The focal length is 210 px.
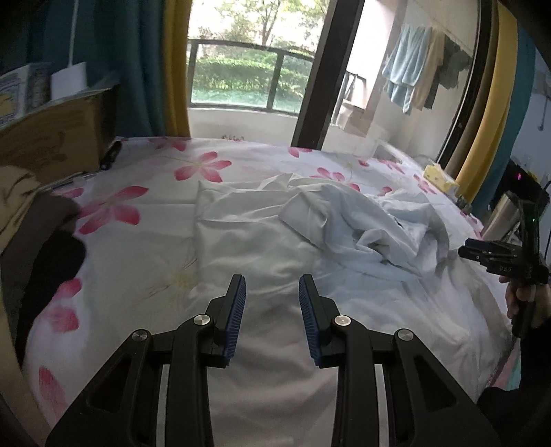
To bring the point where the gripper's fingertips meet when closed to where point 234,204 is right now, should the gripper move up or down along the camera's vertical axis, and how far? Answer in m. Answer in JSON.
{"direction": "up", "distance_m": 0.062}

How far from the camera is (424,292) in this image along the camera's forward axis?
21.4 centimetres

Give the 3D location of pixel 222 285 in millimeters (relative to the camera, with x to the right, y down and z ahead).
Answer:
(-42, 51, 172)

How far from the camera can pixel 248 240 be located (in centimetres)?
21.2

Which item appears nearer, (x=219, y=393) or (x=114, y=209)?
(x=219, y=393)

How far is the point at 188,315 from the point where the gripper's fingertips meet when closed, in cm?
7.7

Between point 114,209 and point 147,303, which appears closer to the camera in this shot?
point 147,303

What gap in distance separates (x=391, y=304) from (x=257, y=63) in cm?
196.0

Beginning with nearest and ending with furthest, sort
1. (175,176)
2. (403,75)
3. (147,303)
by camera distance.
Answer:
(147,303), (175,176), (403,75)

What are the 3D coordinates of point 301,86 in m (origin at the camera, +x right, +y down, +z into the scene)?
(0.267, -1.319, 1.674)

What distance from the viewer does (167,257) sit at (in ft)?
0.61

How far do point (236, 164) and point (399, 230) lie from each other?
276 millimetres

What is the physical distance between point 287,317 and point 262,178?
23.1 centimetres

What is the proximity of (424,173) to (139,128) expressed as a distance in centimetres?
82.6

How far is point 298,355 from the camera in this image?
0.14m

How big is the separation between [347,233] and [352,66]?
7.549ft

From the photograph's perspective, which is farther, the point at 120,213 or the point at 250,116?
the point at 250,116

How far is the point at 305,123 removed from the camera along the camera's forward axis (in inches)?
20.36

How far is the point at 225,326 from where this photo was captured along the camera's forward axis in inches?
2.95

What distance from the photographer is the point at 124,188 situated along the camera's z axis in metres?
0.24

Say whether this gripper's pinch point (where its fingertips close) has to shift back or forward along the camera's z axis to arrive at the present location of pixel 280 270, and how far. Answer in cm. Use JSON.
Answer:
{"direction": "forward", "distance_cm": 6.0}

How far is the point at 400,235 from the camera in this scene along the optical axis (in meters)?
0.23

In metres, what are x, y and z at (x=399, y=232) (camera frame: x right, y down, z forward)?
(0.159, 0.008, 0.233)

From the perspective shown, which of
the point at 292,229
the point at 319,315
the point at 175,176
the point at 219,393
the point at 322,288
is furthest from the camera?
the point at 175,176

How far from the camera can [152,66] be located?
0.24 meters

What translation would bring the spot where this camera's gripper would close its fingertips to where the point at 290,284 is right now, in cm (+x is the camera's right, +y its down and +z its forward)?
(1.6, 1.7, 5.4)

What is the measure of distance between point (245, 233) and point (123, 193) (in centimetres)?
18.2
